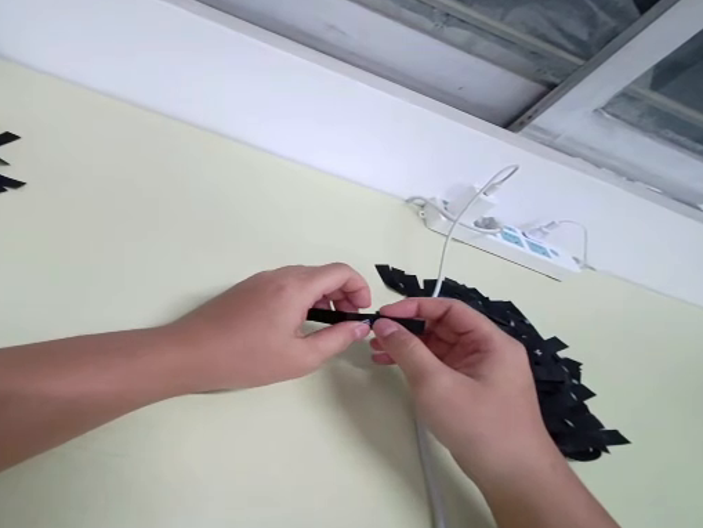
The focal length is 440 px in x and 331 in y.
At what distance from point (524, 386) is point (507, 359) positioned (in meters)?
0.019

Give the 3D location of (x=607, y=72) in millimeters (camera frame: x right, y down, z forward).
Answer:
(287, -298, 585)

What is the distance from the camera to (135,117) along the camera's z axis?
0.450 metres

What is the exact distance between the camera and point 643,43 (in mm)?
547

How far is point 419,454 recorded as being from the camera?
31.3 cm

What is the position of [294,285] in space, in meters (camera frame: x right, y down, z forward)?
(-0.033, 0.016, 0.248)

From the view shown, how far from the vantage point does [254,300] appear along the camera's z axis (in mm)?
238

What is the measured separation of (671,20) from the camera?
52.3cm

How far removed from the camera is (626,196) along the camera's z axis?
0.755 meters

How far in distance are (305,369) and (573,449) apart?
0.867 feet

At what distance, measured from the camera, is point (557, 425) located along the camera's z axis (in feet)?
1.346

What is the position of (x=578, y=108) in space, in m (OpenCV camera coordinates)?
(0.276, -0.264, 0.629)

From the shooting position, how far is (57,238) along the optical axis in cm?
27.9

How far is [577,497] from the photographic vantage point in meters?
0.244
